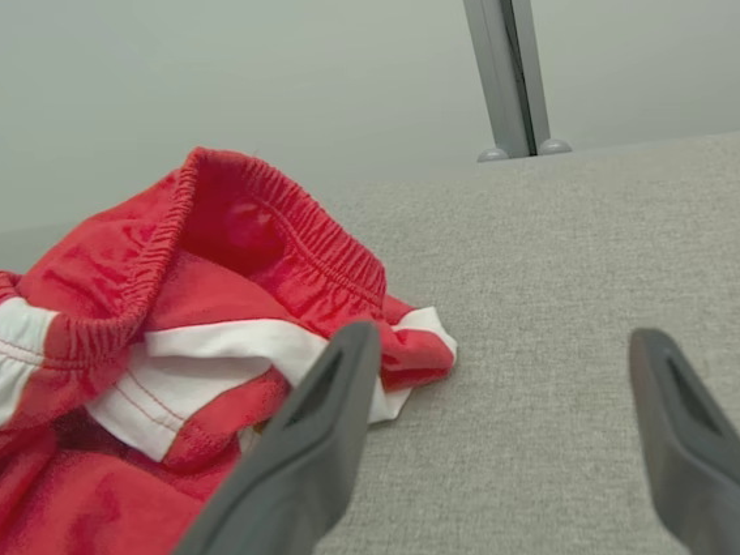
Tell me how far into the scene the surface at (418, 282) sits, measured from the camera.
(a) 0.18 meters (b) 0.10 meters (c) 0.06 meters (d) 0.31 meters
d
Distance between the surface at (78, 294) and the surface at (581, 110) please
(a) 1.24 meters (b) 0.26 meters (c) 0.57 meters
c
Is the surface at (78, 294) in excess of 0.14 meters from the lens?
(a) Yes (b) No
a
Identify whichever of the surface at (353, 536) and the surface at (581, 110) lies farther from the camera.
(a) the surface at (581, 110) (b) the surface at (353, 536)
a
